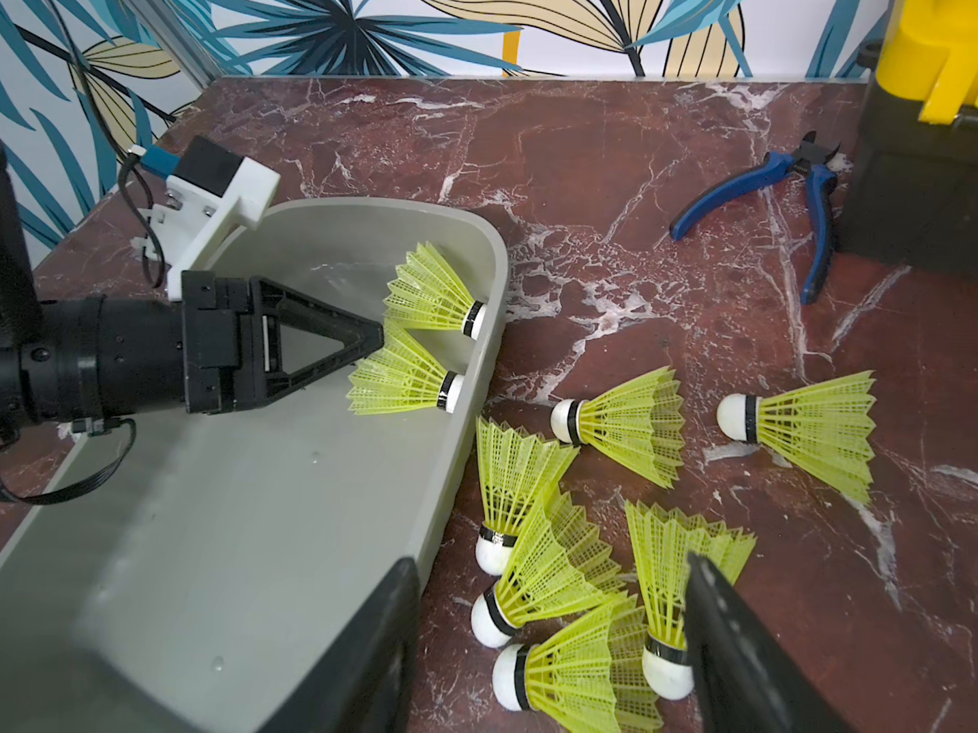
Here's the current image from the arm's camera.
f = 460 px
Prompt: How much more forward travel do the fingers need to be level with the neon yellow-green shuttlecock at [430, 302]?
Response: 0.237 metres

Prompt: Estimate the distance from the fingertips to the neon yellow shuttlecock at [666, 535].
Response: 0.141 metres

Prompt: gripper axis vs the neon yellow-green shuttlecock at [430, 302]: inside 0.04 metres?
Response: No

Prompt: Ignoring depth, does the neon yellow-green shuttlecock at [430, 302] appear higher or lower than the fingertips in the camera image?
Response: Higher

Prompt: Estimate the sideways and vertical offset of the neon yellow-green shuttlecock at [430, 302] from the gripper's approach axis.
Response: 0.087 metres to the left, 0.050 metres down

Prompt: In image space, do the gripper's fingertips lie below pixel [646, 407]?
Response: Yes

